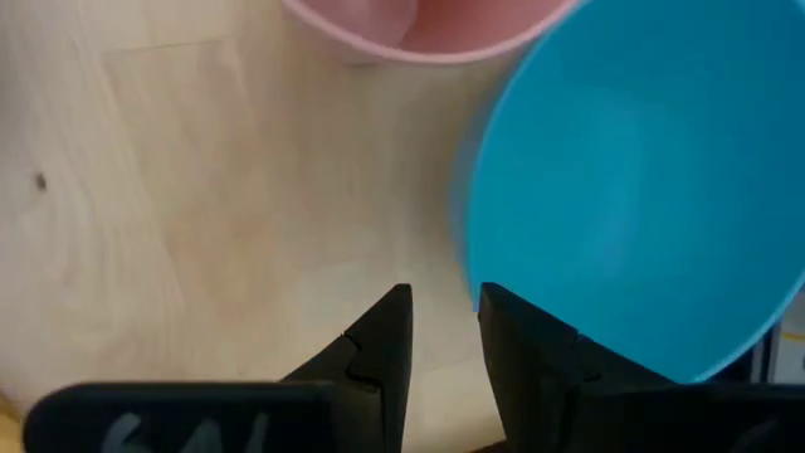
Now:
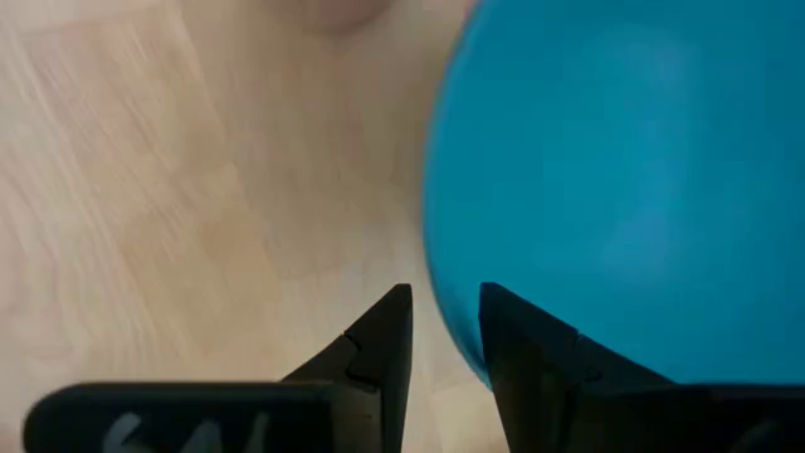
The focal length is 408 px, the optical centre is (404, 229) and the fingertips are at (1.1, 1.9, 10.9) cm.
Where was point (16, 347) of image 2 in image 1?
[65, 321]
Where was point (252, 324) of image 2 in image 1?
[270, 308]
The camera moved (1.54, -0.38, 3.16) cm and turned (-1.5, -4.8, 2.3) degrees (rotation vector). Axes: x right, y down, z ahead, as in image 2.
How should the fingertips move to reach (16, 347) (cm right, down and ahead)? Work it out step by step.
Match in image 1: (65, 321)
Lens distortion: small
Corrected for the turn = (65, 321) rotated by (1.5, 4.8, -2.3) degrees = (124, 316)
Shift in x = 124 − 16 = 108 px
Pixels from centre = 124 − 404 = -280 px
Depth = (focal length × move right − pixels from centre × move ahead) / shift = (408 × 1.54 − (-280) × 3.16) / 108 = (628.32 − (-884.8)) / 108 = 1513.12 / 108 = 14.0 cm
Right of the camera ≈ -13.5 cm
Down from the camera ≈ 4.1 cm
Offset = (right, down, depth) − fingertips = (-13.5, 4.1, 14.0) − (1.1, 1.9, 10.9) = (-14.6, 2.2, 3.1) cm
Between the fingers? no
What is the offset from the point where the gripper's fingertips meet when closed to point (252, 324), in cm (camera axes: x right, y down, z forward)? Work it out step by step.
Match in image 1: (270, 308)
Lens distortion: small
Corrected for the turn = (270, 308) rotated by (1.5, 4.8, -2.3) degrees = (310, 300)
Shift in x = 310 − 252 = 58 px
Pixels from centre = 310 − 404 = -94 px
Depth = (focal length × move right − pixels from centre × move ahead) / shift = (408 × 1.54 − (-94) × 3.16) / 58 = (628.32 − (-297.04)) / 58 = 925.36 / 58 = 16.0 cm
Right of the camera = (x − centre x) × depth / focal length = (252 − 404) × 16.0 / 408 = -6.0 cm
Down from the camera = (y − centre y) × depth / focal length = (324 − 229) × 16.0 / 408 = 3.7 cm
Offset = (right, down, depth) − fingertips = (-6.0, 3.7, 16.0) − (1.1, 1.9, 10.9) = (-7.1, 1.8, 5.1) cm
Between the fingers? no
